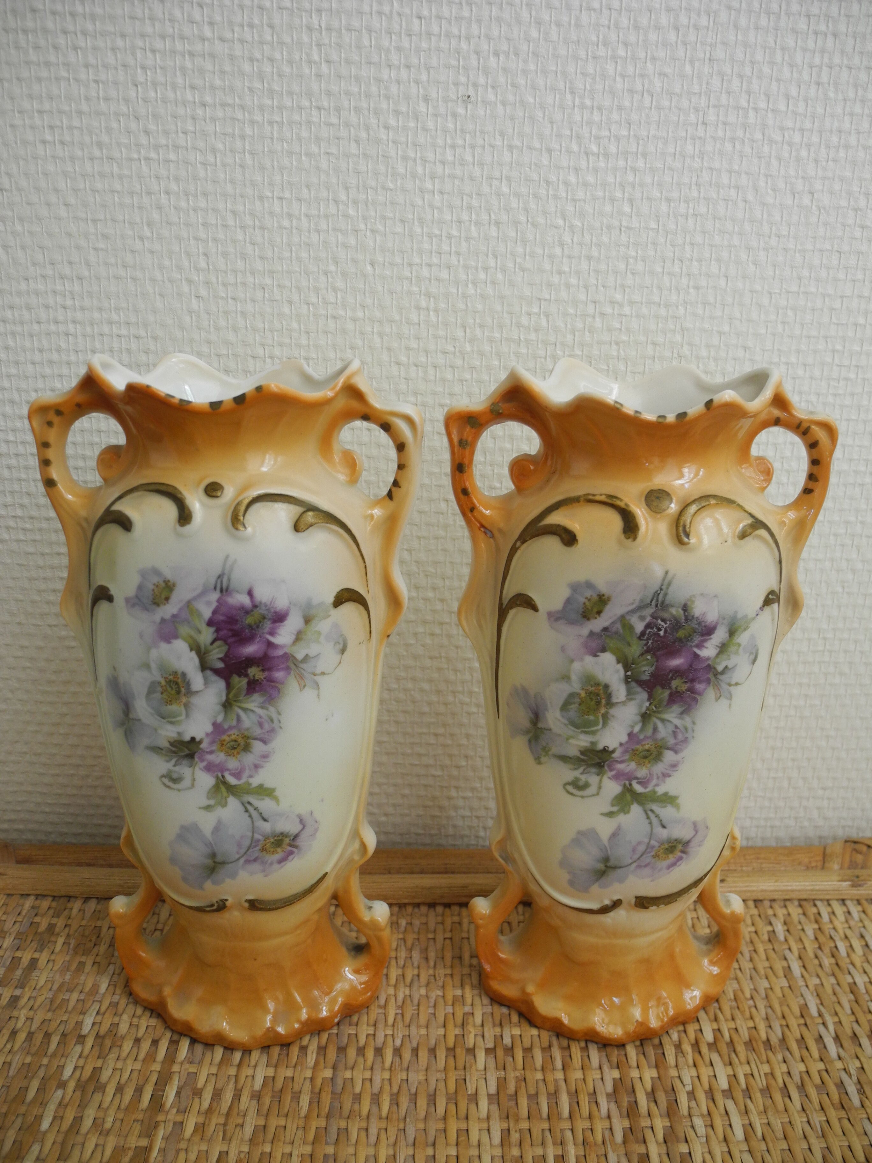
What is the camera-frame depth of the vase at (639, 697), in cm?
33.5
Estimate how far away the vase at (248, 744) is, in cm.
33.1
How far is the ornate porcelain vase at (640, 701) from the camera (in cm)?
33.5
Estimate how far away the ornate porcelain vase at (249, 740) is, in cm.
33.1
